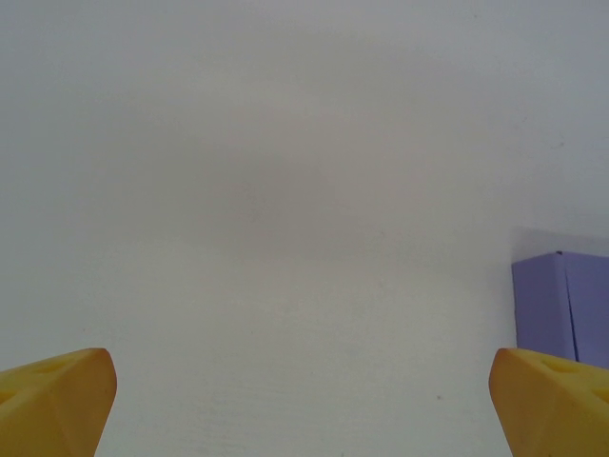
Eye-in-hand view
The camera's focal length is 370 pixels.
[INFO] the box at 561,305 horizontal offset from tool tip: 15.8 centimeters to the right
[INFO] fingertips to the box at 561,305 along approach axis: 11.9 centimeters
